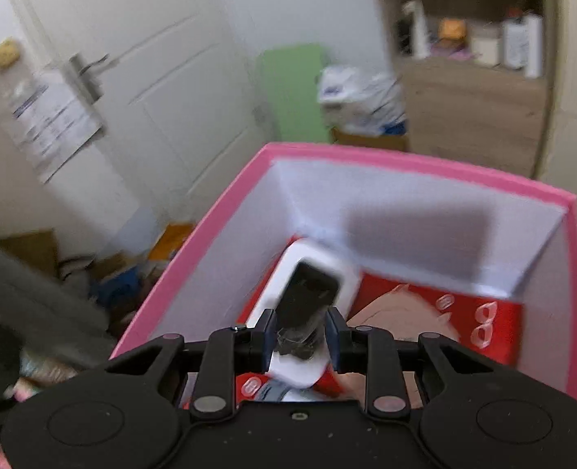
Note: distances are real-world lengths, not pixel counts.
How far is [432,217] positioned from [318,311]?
100 mm

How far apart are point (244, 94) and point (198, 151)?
423 mm

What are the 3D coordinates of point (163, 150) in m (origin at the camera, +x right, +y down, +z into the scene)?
(-0.531, -0.361, 1.174)

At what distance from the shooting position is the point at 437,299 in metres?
0.199

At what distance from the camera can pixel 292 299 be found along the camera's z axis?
0.205 meters

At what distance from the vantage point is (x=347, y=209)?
0.221 metres

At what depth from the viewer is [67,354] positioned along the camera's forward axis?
0.668 meters

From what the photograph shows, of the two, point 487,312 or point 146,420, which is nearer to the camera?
point 146,420

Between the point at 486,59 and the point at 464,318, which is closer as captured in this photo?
the point at 464,318

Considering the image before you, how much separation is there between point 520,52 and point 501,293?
0.837 m

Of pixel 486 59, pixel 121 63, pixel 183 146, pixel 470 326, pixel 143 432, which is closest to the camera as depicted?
pixel 143 432

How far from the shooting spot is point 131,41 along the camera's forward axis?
889mm

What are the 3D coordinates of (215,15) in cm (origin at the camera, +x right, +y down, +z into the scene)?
(-36.2, -106.6, 115.5)

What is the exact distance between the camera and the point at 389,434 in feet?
0.154

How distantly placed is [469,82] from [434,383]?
910mm

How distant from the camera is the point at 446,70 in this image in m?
0.692

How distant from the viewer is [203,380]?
63 millimetres

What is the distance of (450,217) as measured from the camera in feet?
0.572

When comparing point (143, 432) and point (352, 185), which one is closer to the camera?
point (143, 432)

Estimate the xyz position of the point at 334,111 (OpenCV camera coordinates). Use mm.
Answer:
(182, -502, 1149)

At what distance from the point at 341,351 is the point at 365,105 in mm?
1145

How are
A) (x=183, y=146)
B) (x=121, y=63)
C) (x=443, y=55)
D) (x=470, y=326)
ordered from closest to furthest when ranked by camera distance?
(x=470, y=326) < (x=443, y=55) < (x=121, y=63) < (x=183, y=146)

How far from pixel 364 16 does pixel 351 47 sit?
168 millimetres
